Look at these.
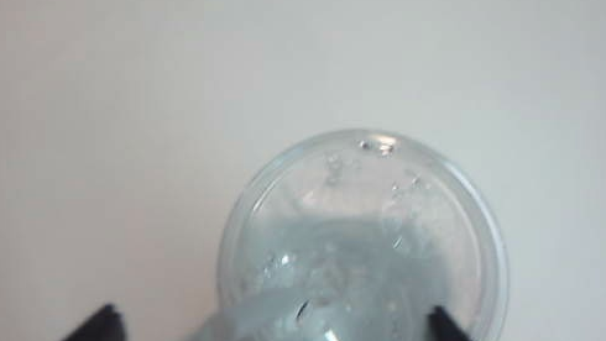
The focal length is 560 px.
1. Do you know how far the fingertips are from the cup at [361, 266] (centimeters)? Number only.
8.6
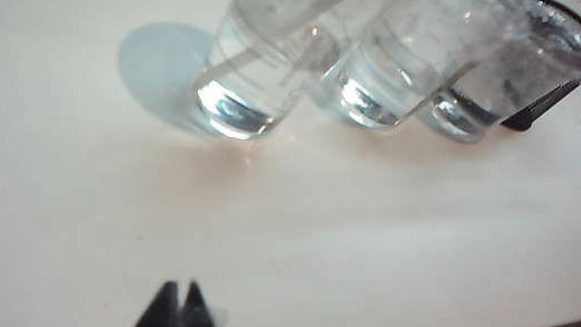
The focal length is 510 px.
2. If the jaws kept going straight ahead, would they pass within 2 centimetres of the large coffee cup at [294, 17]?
Nope
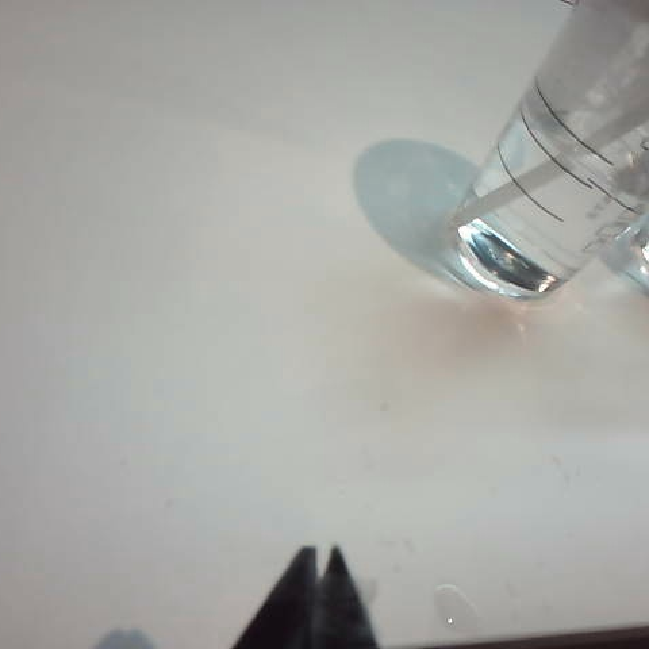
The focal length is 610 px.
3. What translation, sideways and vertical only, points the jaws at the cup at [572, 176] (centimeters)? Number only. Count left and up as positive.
[-8.4, 1.3]
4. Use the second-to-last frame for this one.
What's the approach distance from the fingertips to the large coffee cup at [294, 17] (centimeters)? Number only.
18.6
